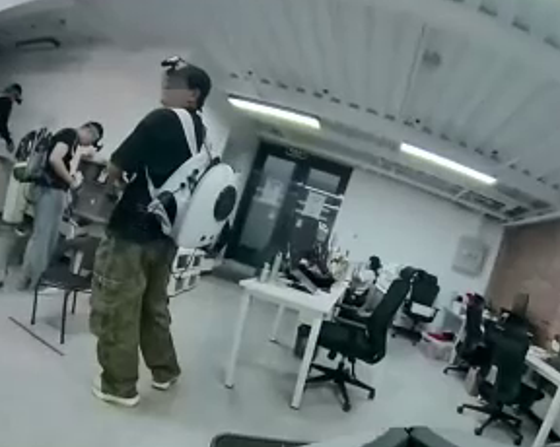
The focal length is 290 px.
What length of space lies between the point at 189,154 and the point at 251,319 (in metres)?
2.542

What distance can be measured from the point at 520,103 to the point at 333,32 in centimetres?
177.4

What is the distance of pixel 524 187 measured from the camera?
294.9 centimetres

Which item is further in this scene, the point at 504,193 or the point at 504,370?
the point at 504,193

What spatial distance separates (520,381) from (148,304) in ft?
8.626

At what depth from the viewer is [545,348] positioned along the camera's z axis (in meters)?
2.084

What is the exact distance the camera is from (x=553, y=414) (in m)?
1.143

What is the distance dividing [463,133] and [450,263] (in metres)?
2.186

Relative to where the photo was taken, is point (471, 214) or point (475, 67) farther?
point (471, 214)

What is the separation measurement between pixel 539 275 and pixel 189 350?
160.90 inches

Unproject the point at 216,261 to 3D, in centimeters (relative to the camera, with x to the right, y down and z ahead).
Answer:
(-114.8, 65.8, 560.5)

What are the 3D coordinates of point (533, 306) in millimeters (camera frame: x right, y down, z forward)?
(3075, 948, 2600)

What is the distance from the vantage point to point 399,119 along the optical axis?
3.487 m

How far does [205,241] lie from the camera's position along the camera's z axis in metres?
1.537

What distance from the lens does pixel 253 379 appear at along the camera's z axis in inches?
83.39

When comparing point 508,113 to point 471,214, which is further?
point 471,214

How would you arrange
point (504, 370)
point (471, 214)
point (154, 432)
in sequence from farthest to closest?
point (471, 214) → point (504, 370) → point (154, 432)

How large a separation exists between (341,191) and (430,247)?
5.833 ft

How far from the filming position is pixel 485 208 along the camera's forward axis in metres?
3.931

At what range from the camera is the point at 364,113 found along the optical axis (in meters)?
3.679

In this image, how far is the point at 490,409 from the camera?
181.7 cm

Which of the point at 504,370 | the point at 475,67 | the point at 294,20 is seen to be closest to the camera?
the point at 504,370

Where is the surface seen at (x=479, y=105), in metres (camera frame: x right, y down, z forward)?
(1.791, -1.256, 2.381)
